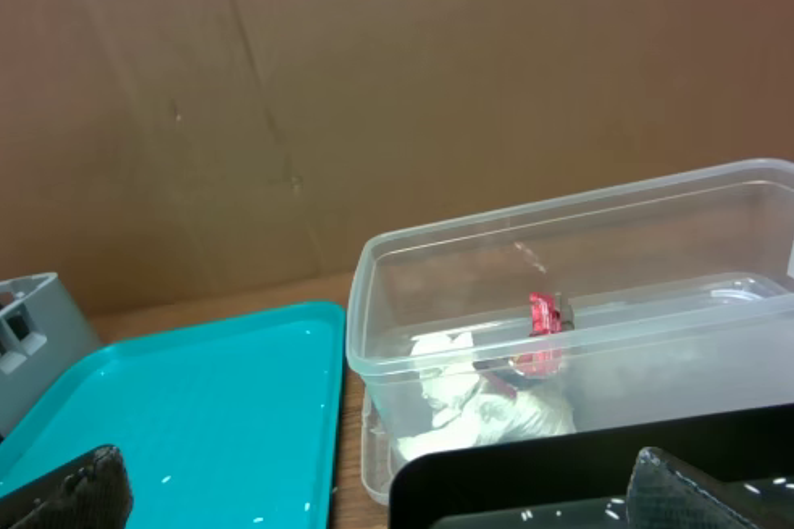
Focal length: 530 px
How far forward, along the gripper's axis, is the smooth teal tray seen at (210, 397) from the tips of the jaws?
30.7 centimetres
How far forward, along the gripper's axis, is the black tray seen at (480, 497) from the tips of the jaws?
14.2 centimetres
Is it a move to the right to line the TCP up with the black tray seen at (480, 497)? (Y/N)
Y
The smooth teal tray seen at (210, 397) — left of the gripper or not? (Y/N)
Y
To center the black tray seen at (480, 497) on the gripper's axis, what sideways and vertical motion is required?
right by 5.7 centimetres and down by 15.7 centimetres
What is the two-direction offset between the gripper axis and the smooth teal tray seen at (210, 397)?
left by 14.9 centimetres and down by 21.3 centimetres
